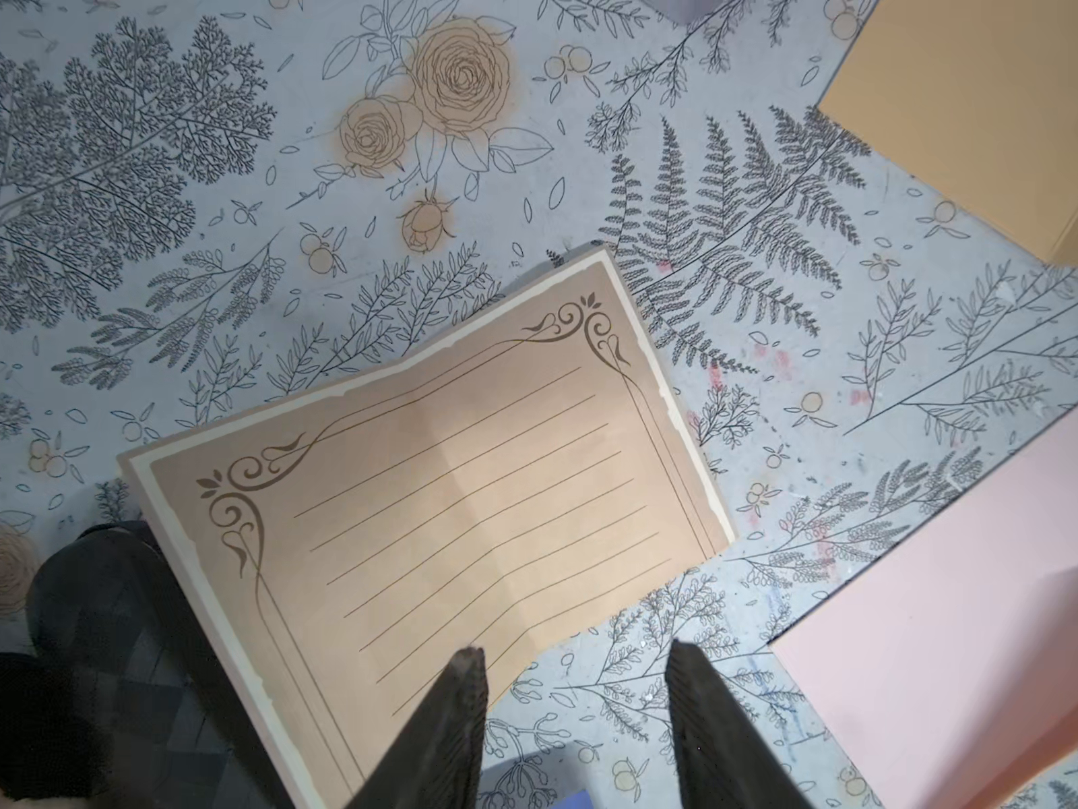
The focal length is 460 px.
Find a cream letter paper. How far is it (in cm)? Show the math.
Location: (474, 495)
Endpoints: (371, 373), (515, 676)
Span in pixels = √((515 − 371)² + (676 − 373)²) = 335 px
Real span ≈ 13.4 cm
Distance = focal length × real span ÷ span in pixels = 460 × 13.4 ÷ 335 = 18.4 cm
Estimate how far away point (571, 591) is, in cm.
19.5
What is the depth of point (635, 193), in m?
0.185
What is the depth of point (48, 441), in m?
0.194
